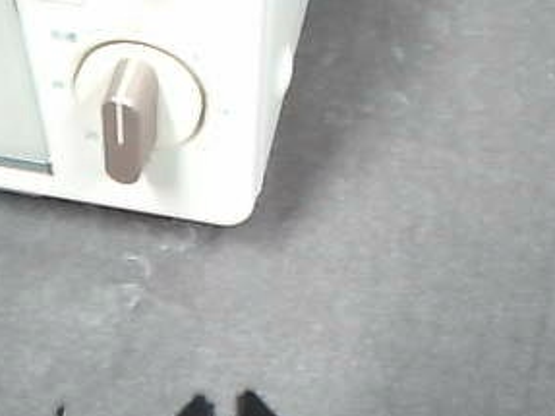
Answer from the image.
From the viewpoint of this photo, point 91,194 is 10.8 inches away.
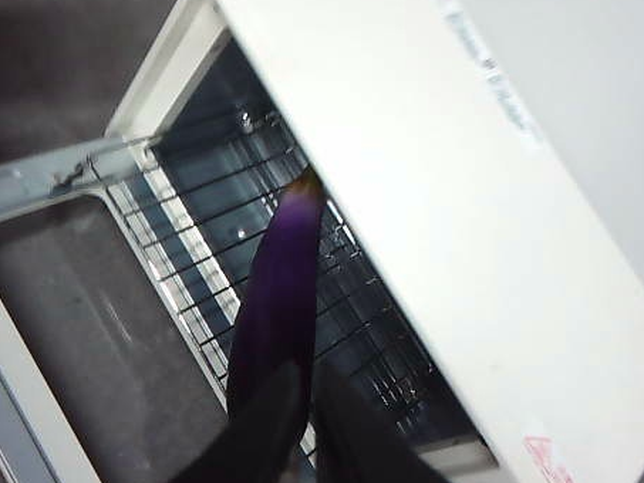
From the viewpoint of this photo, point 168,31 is 14.6 inches away.
